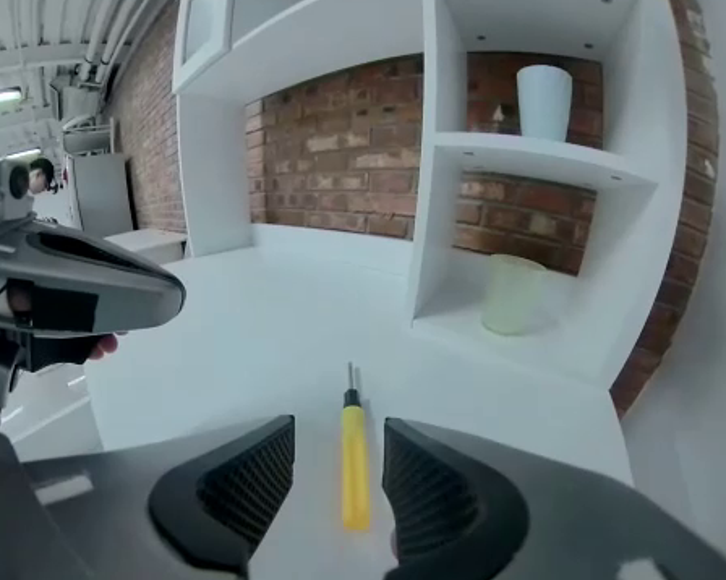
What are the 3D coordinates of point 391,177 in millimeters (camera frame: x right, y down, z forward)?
(76, -294, 615)

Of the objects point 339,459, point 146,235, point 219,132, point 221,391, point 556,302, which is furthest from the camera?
point 146,235

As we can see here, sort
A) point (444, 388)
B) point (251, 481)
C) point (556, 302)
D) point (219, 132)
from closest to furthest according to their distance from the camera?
1. point (251, 481)
2. point (444, 388)
3. point (556, 302)
4. point (219, 132)

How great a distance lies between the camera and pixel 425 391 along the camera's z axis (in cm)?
23.7

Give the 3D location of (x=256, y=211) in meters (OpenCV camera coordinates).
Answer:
(-0.420, -0.320, 0.909)

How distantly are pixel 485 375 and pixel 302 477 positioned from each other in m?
0.223

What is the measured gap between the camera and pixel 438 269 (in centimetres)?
43.3

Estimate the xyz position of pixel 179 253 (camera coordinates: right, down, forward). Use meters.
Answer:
(-0.981, -0.210, 1.109)

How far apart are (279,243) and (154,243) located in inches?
34.52

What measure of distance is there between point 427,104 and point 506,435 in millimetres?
358

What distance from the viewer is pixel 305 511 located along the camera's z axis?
12.2 centimetres

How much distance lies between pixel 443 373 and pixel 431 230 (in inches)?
7.32

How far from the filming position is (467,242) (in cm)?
57.3

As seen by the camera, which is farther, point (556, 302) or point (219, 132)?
point (219, 132)

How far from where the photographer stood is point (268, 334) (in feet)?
1.042

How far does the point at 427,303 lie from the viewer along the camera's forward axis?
40.5cm

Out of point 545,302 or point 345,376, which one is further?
point 545,302

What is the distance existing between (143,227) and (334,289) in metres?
2.489

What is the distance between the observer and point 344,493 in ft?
0.417

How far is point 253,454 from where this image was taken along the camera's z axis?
0.065 meters

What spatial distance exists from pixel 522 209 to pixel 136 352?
2.453ft

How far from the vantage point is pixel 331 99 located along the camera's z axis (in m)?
0.613

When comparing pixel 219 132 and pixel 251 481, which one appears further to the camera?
pixel 219 132
